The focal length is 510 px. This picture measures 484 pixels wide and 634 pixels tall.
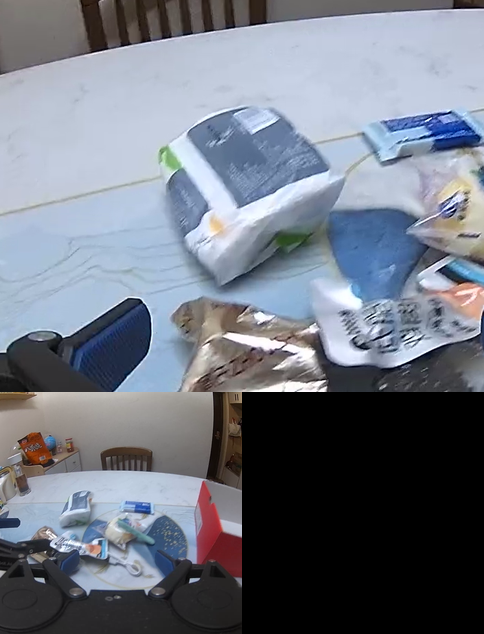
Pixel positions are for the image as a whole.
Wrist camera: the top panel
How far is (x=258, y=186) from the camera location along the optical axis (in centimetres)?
28.9

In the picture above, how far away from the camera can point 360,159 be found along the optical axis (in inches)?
15.04

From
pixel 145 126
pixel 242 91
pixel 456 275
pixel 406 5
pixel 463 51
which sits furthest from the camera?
pixel 406 5

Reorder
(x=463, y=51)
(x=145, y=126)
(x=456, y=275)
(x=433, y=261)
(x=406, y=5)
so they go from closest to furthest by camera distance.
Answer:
1. (x=456, y=275)
2. (x=433, y=261)
3. (x=145, y=126)
4. (x=463, y=51)
5. (x=406, y=5)

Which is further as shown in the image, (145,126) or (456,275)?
(145,126)

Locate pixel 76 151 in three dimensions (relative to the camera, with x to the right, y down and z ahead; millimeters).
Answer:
(-144, -37, 429)

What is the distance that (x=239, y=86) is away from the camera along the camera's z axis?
0.502 metres

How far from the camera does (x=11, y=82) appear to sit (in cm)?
57.9

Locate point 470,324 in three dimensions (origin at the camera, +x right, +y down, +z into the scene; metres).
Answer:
(0.105, 0.062, 0.218)

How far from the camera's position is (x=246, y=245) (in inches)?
10.83

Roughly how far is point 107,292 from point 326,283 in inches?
5.10

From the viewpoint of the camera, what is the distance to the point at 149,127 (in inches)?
17.76

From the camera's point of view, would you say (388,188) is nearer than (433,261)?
No

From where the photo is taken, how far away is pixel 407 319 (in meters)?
0.216

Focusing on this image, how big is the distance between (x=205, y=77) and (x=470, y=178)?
12.84 inches

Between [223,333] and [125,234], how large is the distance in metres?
0.152

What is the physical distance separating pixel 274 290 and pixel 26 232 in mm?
184

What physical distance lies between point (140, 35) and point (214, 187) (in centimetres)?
95.2

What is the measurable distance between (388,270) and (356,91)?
9.46 inches

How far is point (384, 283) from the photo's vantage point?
280mm

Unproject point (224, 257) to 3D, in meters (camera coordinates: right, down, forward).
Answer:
(-0.010, 0.033, 0.275)

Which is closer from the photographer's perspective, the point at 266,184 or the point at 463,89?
the point at 266,184

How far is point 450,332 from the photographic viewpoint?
0.699 feet
